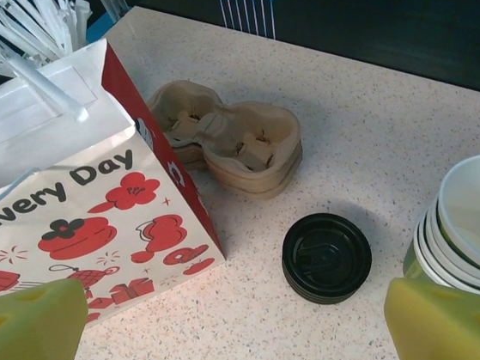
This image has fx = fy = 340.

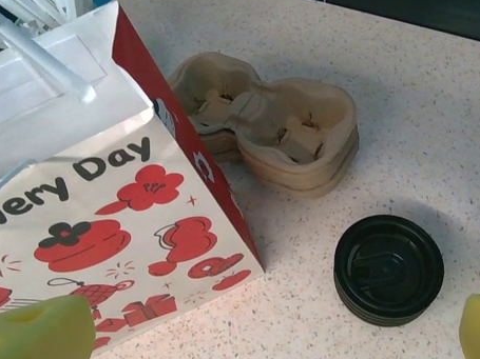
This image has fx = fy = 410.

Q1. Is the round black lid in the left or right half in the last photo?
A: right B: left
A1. A

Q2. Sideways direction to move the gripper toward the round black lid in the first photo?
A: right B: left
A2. A

